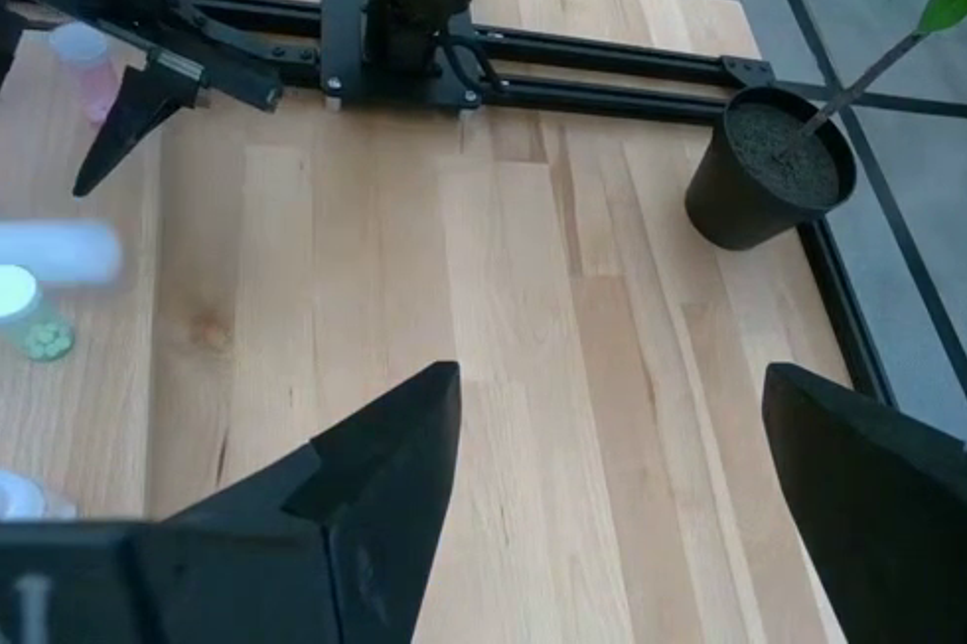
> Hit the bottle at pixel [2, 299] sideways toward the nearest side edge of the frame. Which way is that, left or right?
Left
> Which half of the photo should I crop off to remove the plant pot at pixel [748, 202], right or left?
Right
